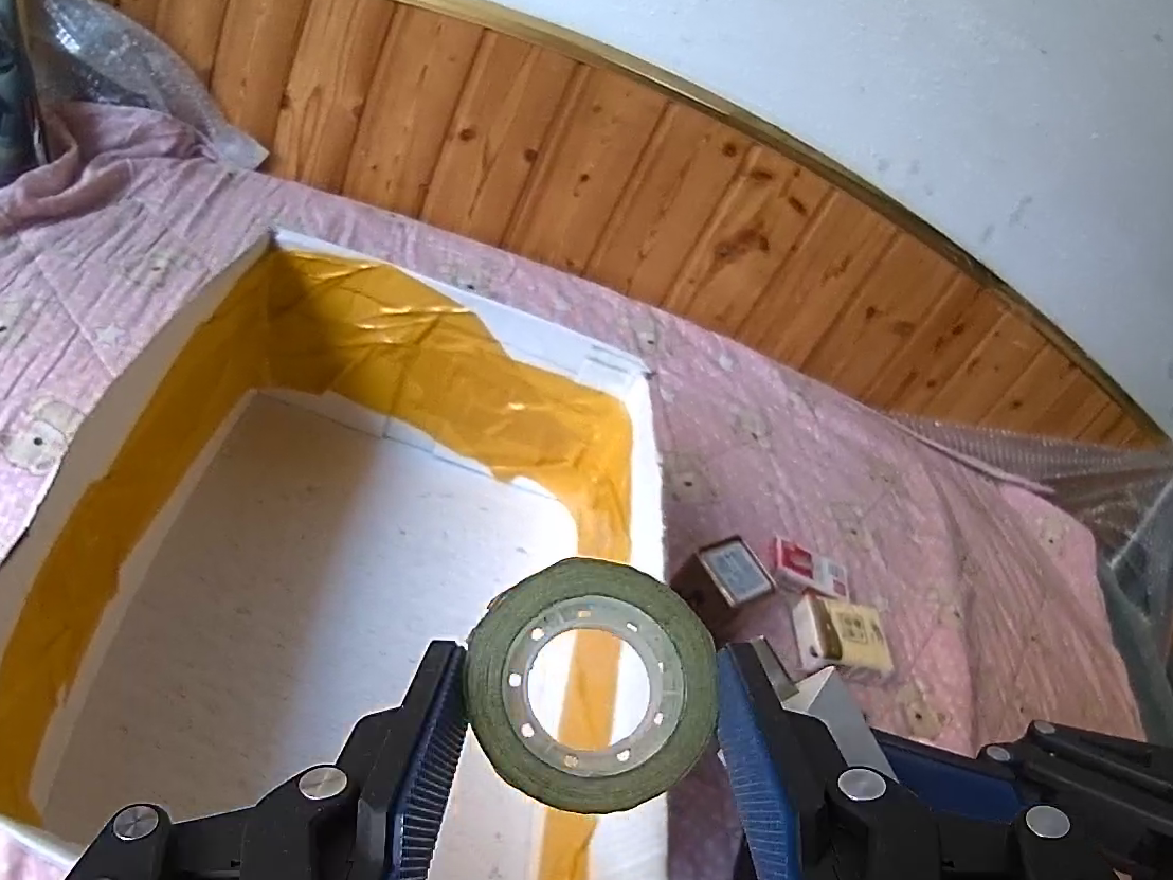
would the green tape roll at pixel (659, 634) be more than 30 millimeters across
Yes

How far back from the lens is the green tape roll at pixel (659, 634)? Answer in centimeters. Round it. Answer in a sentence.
The green tape roll at pixel (659, 634) lies at roughly 12 centimeters from the camera.

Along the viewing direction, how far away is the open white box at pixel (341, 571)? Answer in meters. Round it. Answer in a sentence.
The open white box at pixel (341, 571) lies at roughly 0.33 meters from the camera.

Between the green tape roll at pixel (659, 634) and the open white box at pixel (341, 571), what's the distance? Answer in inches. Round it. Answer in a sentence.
As the crow flies, the green tape roll at pixel (659, 634) to the open white box at pixel (341, 571) is 10 inches.

